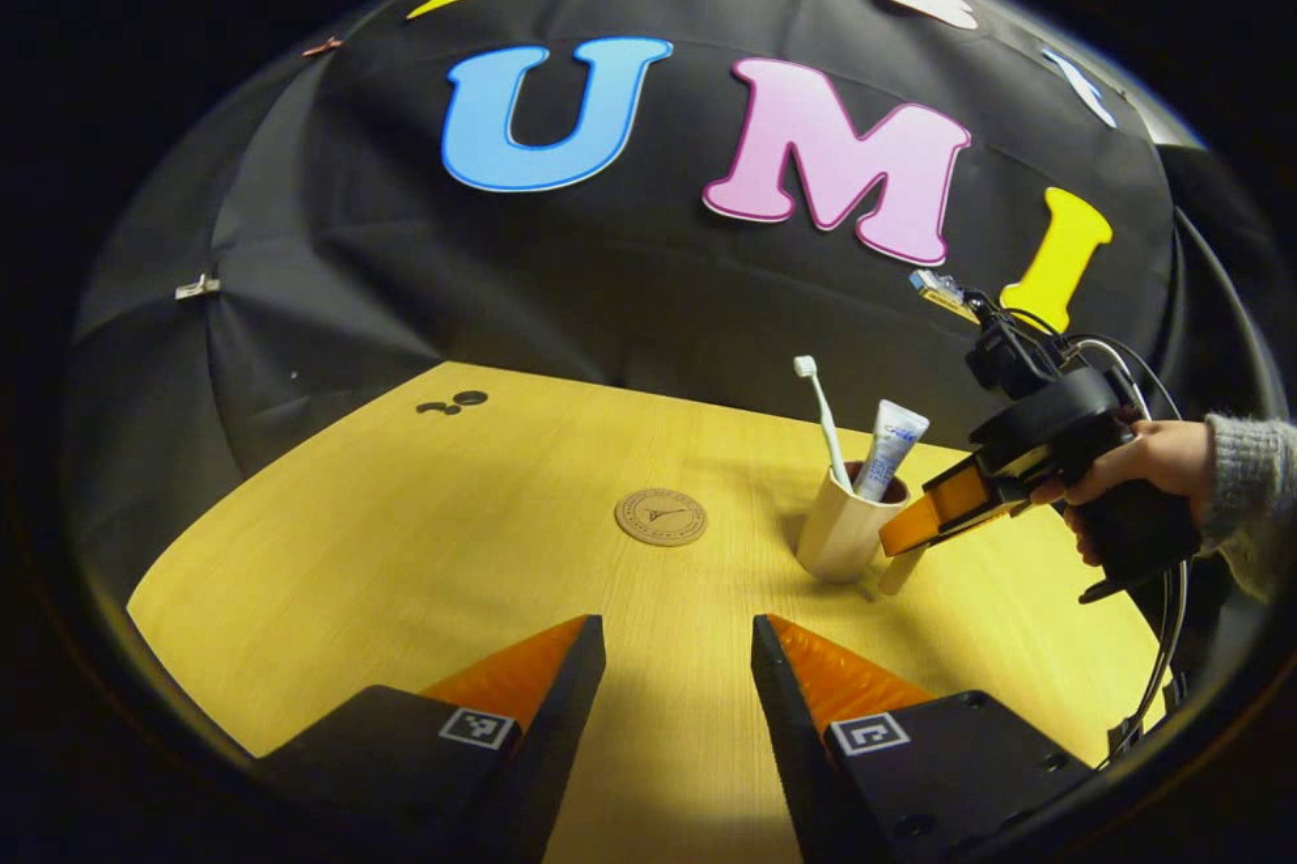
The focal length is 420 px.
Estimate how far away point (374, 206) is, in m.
0.430
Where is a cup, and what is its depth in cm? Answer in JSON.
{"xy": [838, 533], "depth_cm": 33.0}
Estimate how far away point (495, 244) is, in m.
0.507
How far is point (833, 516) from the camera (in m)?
0.332
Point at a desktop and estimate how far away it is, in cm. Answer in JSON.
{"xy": [374, 545], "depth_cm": 27.9}
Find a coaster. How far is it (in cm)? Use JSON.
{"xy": [661, 516], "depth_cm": 40.4}
